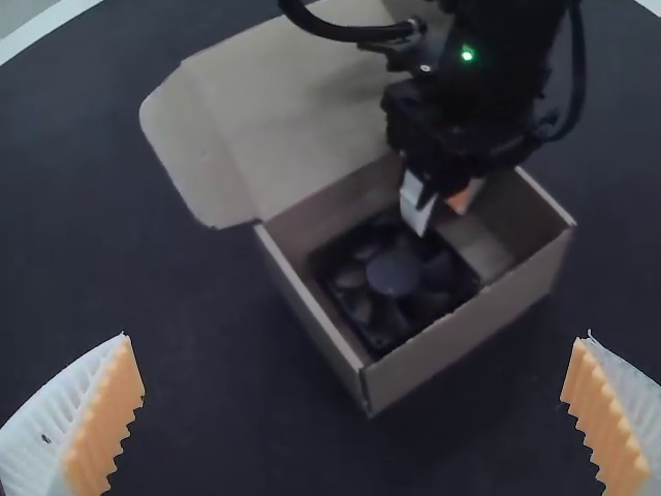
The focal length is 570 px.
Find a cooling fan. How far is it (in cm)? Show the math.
Position in the image: (390, 279)
Edges: (340, 310), (443, 241)
Size in the image = √((443 - 340)² + (310 - 241)²) = 124 px
Actual size ≈ 9.3 cm
Distance from the camera = focal length · actual size / size in the image = 570 · 9.3 / 124 = 42.8 cm
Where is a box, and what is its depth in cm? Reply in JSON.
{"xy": [264, 128], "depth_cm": 37.8}
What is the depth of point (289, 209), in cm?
38.1
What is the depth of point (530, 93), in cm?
29.0
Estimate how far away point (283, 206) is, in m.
0.378
